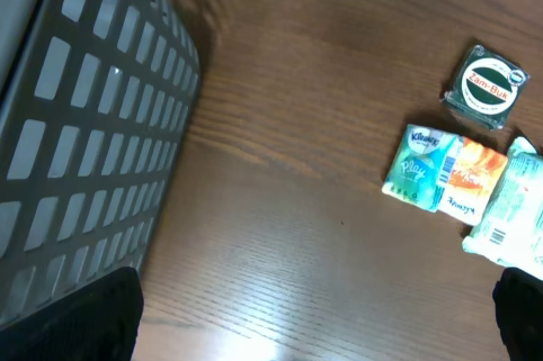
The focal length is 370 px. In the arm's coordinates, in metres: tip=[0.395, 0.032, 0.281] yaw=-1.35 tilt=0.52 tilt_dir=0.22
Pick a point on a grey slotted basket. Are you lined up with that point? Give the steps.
Grey slotted basket: at (62, 192)
Going straight down, the gripper lands at: (313, 210)
Gap right in the picture ≈ -0.132 m
Gap up in the picture ≈ 0.021 m
Picture right, in the arm's axes = (cos(yaw), sin(yaw)) = (cos(-1.35), sin(-1.35)) = (0.219, -0.976)
Picture up, in the arm's axes = (-sin(yaw), cos(yaw)) = (0.976, 0.219)
Move = gap right · picture right + gap up · picture up = -0.132 · (0.219, -0.976) + 0.021 · (0.976, 0.219) = (-0.008, 0.133) m
New position = tip + move = (0.395, 0.032) + (-0.008, 0.133) = (0.387, 0.165) m
Distance to move = √((-0.008)² + 0.133²) = 0.133 m
Lined up (within 0.02 m)? 0.133 ≥ 0.02, so no
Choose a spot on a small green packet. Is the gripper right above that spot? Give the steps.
Small green packet: at (490, 80)
Going straight down, the gripper lands at: (313, 210)
Gap right in the picture ≈ 0.174 m
Gap up in the picture ≈ 0.130 m
Picture right, in the arm's axes = (cos(yaw), sin(yaw)) = (cos(-1.35), sin(-1.35)) = (0.219, -0.976)
Picture up, in the arm's axes = (-sin(yaw), cos(yaw)) = (0.976, 0.219)
Move = gap right · picture right + gap up · picture up = 0.174 · (0.219, -0.976) + 0.130 · (0.976, 0.219) = (0.165, -0.141) m
New position = tip + move = (0.395, 0.032) + (0.165, -0.141) = (0.560, -0.109) m
Distance to move = √(0.165² + (-0.141)²) = 0.217 m
Lined up (within 0.02 m)? 0.217 ≥ 0.02, so no
